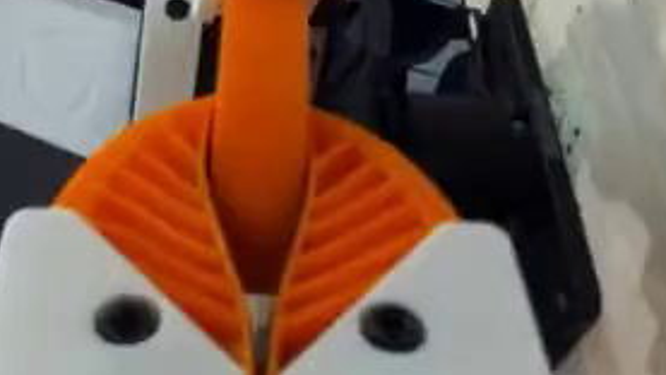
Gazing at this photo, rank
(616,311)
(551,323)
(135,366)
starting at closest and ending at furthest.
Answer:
(135,366)
(616,311)
(551,323)

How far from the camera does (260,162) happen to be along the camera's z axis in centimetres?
14.5

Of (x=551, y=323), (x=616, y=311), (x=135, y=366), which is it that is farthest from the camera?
(x=551, y=323)

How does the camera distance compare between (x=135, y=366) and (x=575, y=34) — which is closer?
(x=135, y=366)

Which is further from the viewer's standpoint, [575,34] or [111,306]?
[575,34]

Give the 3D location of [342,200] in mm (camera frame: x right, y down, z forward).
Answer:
(1, 2, 139)

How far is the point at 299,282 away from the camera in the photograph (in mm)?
126

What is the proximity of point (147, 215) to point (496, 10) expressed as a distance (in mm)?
398

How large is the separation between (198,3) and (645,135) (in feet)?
0.65

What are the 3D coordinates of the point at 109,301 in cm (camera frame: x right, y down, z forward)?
(-2.9, 1.5, 11.4)

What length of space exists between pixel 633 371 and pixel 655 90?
0.11 metres

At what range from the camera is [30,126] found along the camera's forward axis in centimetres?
31.8

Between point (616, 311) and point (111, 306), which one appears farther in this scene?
point (616, 311)

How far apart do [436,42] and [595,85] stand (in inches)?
14.77

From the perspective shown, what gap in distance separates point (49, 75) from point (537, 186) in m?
0.24

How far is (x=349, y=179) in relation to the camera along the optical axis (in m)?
0.14

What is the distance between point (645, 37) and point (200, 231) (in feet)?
0.92

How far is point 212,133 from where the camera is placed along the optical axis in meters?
0.15

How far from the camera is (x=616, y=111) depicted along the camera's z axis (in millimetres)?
384

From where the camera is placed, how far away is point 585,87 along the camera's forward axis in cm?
41.3

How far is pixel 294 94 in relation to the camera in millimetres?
150

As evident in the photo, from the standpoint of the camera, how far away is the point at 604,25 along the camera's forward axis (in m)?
0.40

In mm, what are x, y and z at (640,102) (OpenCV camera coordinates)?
(121, -35, 365)
